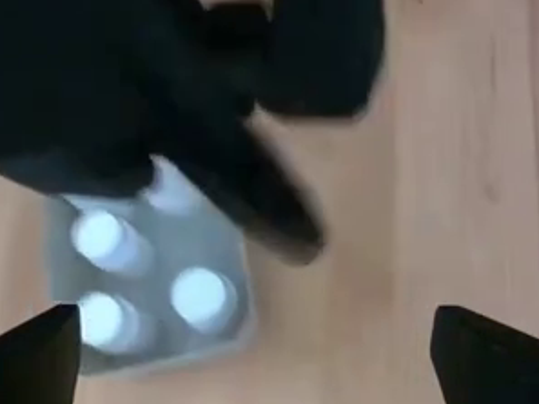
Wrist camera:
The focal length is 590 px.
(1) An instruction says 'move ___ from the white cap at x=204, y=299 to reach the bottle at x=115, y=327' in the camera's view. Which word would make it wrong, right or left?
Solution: Right.
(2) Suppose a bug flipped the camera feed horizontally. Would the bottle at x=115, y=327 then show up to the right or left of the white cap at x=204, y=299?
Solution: Right.
